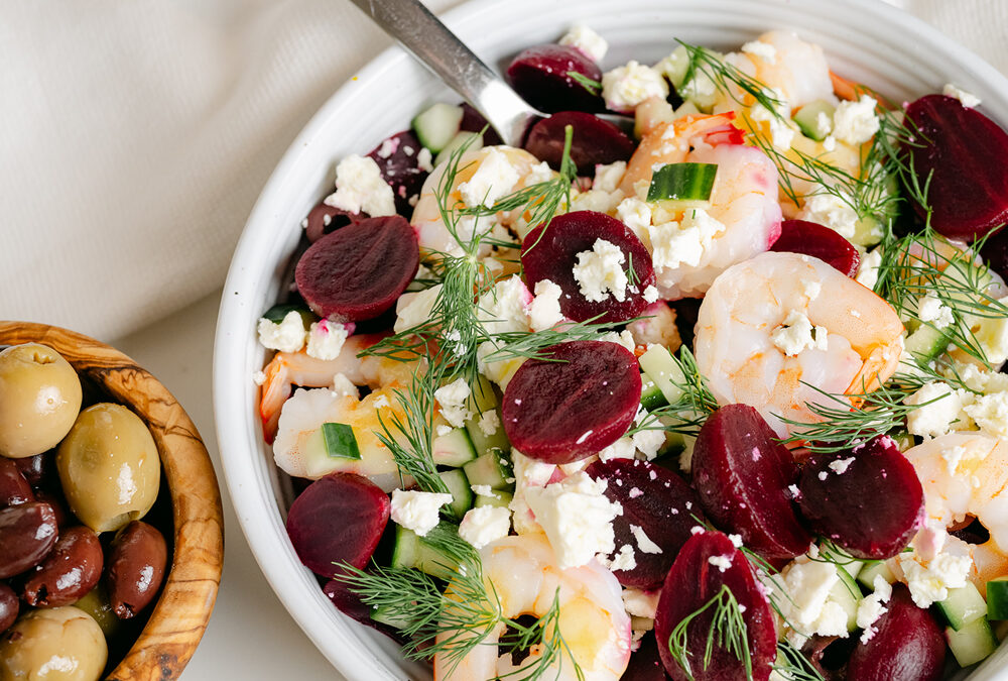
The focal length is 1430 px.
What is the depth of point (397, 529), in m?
0.350
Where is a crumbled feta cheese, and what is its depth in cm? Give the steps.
Position in the image: (575, 518)
Endpoints: (552, 483), (599, 553)
Size in the image = √((599 - 552)² + (553 - 483)²) = 84 px
Actual size ≈ 1.9 cm
Depth = focal length × actual size / size in the image = 1430 × 1.9 / 84 = 32.3 cm
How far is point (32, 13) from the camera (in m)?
0.416
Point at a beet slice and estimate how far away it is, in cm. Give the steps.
Position in the image: (749, 481)
Endpoints: (717, 411), (783, 556)
Size in the image = √((783 - 717)² + (556 - 411)²) = 159 px
Actual size ≈ 3.8 cm
Depth = focal length × actual size / size in the image = 1430 × 3.8 / 159 = 34.2 cm
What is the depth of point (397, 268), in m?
0.364
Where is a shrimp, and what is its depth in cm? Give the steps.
Position in the image: (769, 351)
Endpoints: (697, 335), (900, 341)
Size in the image = √((900 - 697)² + (341 - 335)²) = 203 px
Actual size ≈ 5.0 cm
Depth = focal length × actual size / size in the image = 1430 × 5.0 / 203 = 35.2 cm
